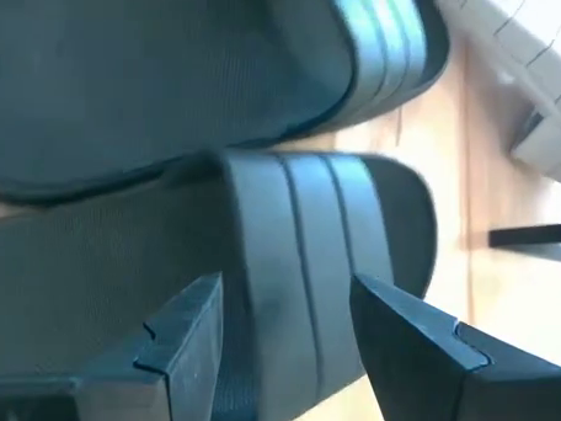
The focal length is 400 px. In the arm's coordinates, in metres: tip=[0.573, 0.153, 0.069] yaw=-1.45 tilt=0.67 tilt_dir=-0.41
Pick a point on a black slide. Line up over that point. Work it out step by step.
Black slide: pixel (274, 246)
Going straight down, the gripper lands at: (286, 289)
Error right in the picture ≈ -0.004 m
Error up in the picture ≈ 0.013 m
Picture right, in the arm's axes = (cos(yaw), sin(yaw)) = (cos(-1.45), sin(-1.45)) = (0.121, -0.993)
Picture up, in the arm's axes = (-sin(yaw), cos(yaw)) = (0.993, 0.121)
Move = error right × picture right + error up × picture up = -0.004 × (0.121, -0.993) + 0.013 × (0.993, 0.121) = (0.012, 0.006) m
New position = tip + move = (0.573, 0.153) + (0.012, 0.006) = (0.585, 0.159) m
Distance to move = √(0.012² + 0.006²) = 0.013 m
Lined up to begin with (within 0.02 m)? 0.013 < 0.02, so yes
